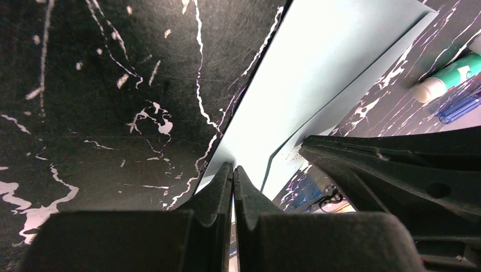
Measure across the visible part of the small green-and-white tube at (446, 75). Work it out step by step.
Physical size ≈ 1.8 cm
Edge pixels: (442, 68), (453, 86)
Size in the image = √((453 − 442)² + (86 − 68)²) = 21 px
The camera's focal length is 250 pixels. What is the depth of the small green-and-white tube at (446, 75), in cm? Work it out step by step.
Depth = focal length × physical size ÷ size in the image = 250 × 1.8 ÷ 21 = 21.4 cm
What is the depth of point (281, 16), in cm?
8.3
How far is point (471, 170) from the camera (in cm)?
11.6
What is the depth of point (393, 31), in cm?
12.8
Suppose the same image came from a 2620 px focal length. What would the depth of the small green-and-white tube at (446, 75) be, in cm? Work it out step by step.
Depth = focal length × physical size ÷ size in the image = 2620 × 1.8 ÷ 21 = 224.6 cm
